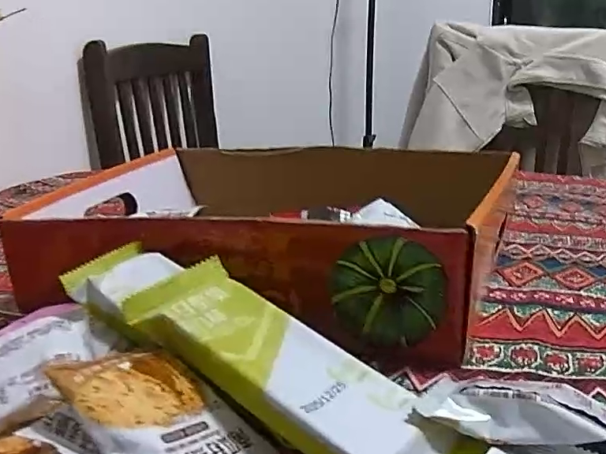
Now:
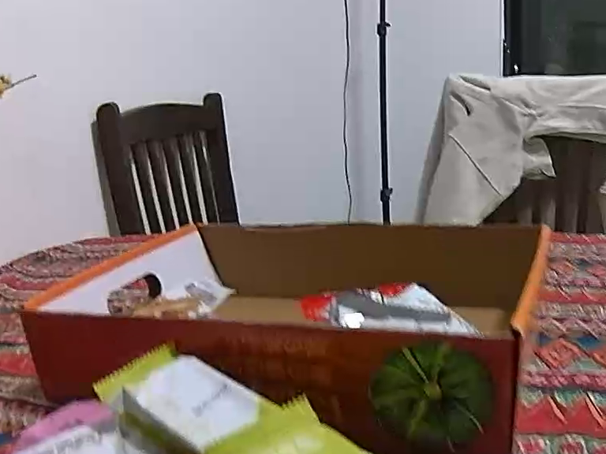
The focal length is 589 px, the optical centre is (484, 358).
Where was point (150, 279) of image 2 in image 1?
[126, 197]
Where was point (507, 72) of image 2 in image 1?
[495, 22]
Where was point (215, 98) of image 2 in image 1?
[202, 39]
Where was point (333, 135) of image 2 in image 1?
[318, 81]
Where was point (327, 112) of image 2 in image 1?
[314, 57]
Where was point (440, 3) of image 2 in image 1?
out of view
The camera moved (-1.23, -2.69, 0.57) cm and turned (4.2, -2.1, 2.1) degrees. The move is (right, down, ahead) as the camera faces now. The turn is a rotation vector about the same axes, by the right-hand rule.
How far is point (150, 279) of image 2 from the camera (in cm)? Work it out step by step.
Same point in image 1: (126, 197)
Lens distortion: too large to triangulate
Estimated depth: about 42.8 cm
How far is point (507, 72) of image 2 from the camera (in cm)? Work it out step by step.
Same point in image 1: (495, 22)
Lens distortion: too large to triangulate
Estimated depth: about 185.6 cm
